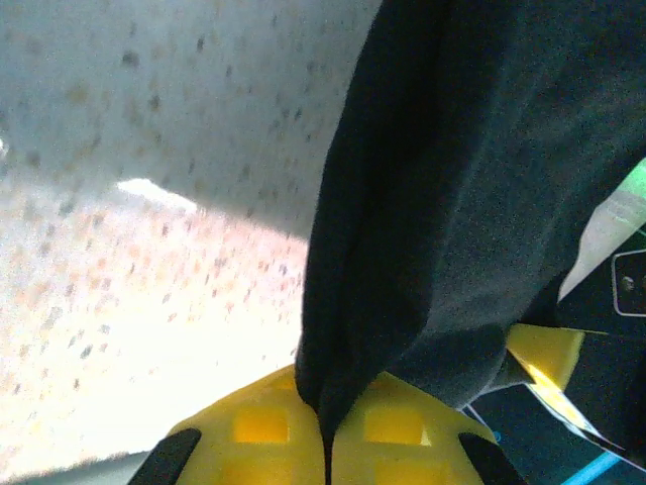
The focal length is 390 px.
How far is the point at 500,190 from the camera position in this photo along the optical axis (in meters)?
0.160

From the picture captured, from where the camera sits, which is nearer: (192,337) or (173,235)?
(173,235)

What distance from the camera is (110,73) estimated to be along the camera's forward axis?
0.073m

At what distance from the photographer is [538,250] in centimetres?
21.3

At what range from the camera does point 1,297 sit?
3.58 inches

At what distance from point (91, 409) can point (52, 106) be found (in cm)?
11.2

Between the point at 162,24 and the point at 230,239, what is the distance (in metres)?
0.063

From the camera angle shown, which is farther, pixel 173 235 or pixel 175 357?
pixel 175 357

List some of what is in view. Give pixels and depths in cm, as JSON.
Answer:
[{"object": "black cloth", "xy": [485, 202], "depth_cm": 15.8}]

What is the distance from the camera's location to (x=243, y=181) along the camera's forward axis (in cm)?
10.9

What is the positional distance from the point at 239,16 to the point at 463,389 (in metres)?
0.191

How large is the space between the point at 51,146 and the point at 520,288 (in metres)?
0.220

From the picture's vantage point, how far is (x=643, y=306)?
25.4 cm

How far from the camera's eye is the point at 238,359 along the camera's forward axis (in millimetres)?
173

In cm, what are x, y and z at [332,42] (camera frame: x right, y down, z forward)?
(0.2, -4.9, 9.6)

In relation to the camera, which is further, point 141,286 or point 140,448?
point 140,448

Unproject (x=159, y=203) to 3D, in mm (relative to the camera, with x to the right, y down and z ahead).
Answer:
(-41, -10, 98)

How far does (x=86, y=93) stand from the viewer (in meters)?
0.073
